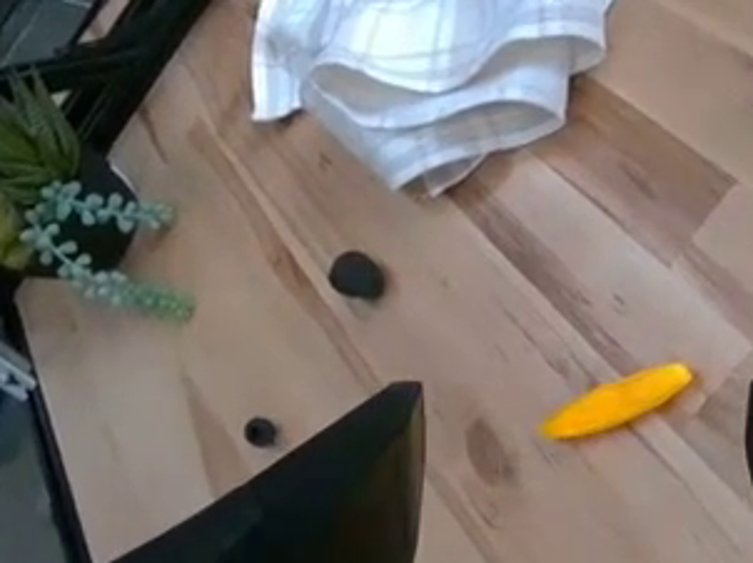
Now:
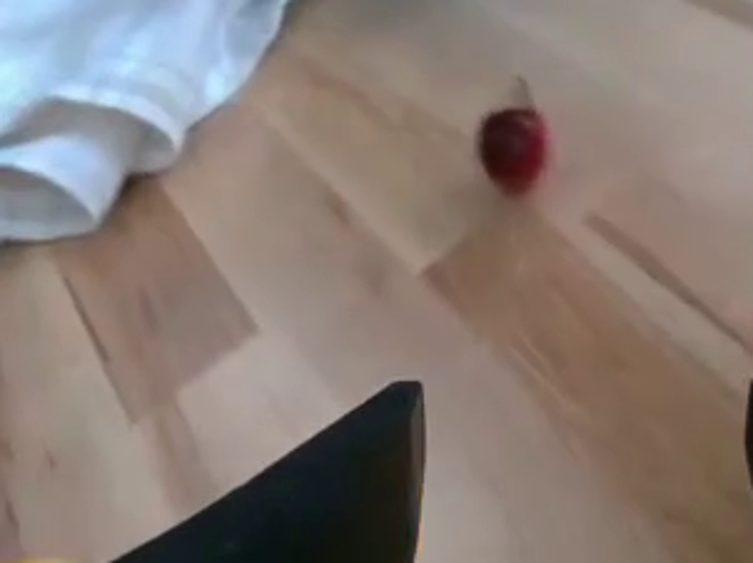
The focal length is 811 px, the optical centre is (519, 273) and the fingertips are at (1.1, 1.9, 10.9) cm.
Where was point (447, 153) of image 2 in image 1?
out of view
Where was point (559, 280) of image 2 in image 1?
out of view
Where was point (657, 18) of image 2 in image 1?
out of view
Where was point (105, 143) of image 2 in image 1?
[556, 62]
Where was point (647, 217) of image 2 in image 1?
out of view
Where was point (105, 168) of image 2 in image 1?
[559, 80]
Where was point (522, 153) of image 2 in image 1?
out of view
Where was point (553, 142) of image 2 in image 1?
out of view
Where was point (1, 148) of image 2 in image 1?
[476, 85]
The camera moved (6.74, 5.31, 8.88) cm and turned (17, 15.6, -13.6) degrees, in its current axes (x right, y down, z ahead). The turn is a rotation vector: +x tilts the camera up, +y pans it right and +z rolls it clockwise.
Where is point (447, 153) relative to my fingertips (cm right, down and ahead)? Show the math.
Match in image 1: out of view, so can't triangulate
Depth ≈ 26.2 cm
Right of the camera = (x - centre x) * depth / focal length = (447 - 519) * 26.2 / 811 = -2.3 cm
Down from the camera = (y - centre y) * depth / focal length = (153 - 273) * 26.2 / 811 = -3.9 cm
Offset = (right, down, depth) - fingertips = (-2.3, -3.9, 26.2) - (1.1, 1.9, 10.9) = (-3.4, -5.8, 15.3) cm
Would closing now pinch that exact spot? no
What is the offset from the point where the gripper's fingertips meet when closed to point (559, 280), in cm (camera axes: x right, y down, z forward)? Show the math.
Match in image 1: out of view, so can't triangulate
Depth ≈ 21.8 cm
Right of the camera = (x - centre x) * depth / focal length = (559 - 519) * 21.8 / 811 = 1.1 cm
Down from the camera = (y - centre y) * depth / focal length = (280 - 273) * 21.8 / 811 = 0.2 cm
Offset = (right, down, depth) - fingertips = (1.1, 0.2, 21.8) - (1.1, 1.9, 10.9) = (0.0, -1.7, 10.9) cm
Would closing now pinch that exact spot? no
